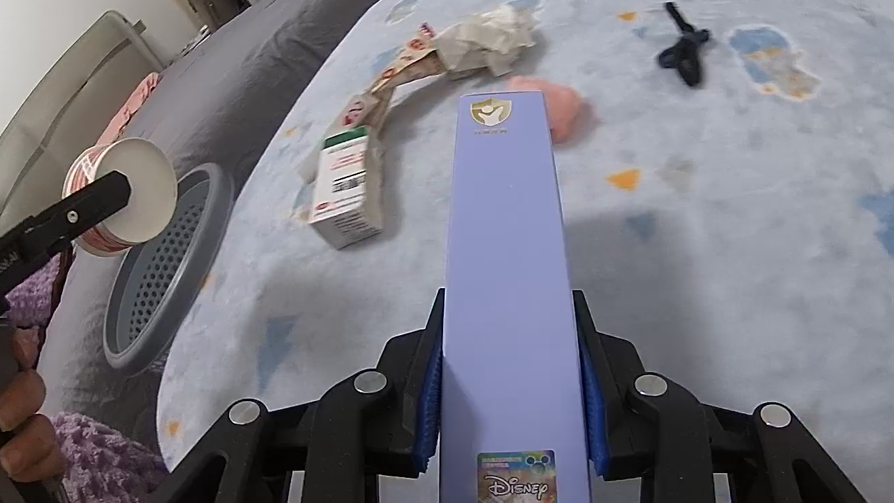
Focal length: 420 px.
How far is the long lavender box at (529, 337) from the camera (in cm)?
9.9
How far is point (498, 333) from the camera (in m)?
0.095
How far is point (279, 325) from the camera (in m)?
0.230
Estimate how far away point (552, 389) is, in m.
0.086
